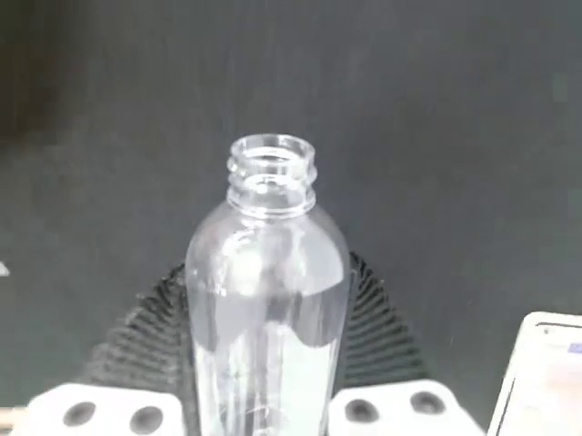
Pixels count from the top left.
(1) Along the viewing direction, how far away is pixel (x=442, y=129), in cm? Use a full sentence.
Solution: Pixel (x=442, y=129) appears at a camera distance of 24.1 centimetres.
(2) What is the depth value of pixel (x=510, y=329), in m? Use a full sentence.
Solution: From the viewpoint of this photo, pixel (x=510, y=329) is 0.276 metres away.
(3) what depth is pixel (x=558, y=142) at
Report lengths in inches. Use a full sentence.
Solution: Pixel (x=558, y=142) sits 10.1 inches from the camera.
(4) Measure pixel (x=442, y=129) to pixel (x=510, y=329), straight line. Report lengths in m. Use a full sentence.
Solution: The straight-line distance between pixel (x=442, y=129) and pixel (x=510, y=329) is 0.143 metres.
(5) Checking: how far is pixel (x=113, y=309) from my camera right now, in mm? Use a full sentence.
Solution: The camera sees pixel (x=113, y=309) at a depth of 226 millimetres.
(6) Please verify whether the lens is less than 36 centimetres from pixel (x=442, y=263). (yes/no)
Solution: yes
